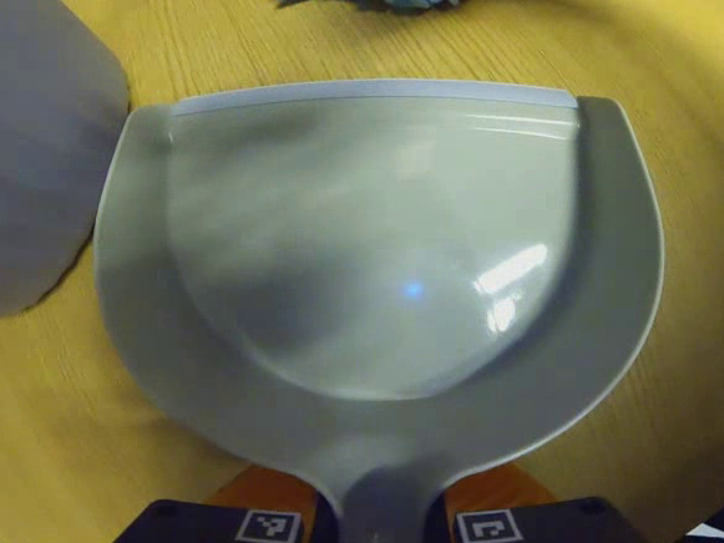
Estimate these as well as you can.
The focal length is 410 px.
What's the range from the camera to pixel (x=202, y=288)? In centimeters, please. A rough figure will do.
14 cm.

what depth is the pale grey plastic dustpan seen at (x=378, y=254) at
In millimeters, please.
137 mm.

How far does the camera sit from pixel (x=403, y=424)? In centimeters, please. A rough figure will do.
12 cm.

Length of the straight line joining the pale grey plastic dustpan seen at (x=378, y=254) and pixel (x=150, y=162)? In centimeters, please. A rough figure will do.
10 cm.

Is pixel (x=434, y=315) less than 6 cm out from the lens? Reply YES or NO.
NO.

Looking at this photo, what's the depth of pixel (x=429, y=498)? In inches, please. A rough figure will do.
3 in.

